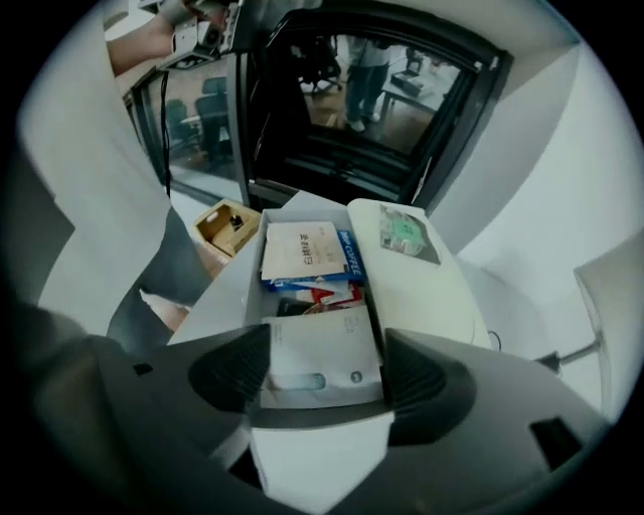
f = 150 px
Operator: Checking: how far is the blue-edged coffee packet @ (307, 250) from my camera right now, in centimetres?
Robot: 17.9 centimetres
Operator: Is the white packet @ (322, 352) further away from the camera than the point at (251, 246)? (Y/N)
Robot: N
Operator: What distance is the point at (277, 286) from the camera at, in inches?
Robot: 7.2 inches
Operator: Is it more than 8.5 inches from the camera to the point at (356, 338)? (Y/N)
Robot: N
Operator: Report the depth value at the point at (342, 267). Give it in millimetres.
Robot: 177 millimetres
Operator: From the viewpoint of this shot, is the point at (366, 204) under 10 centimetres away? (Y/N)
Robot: N
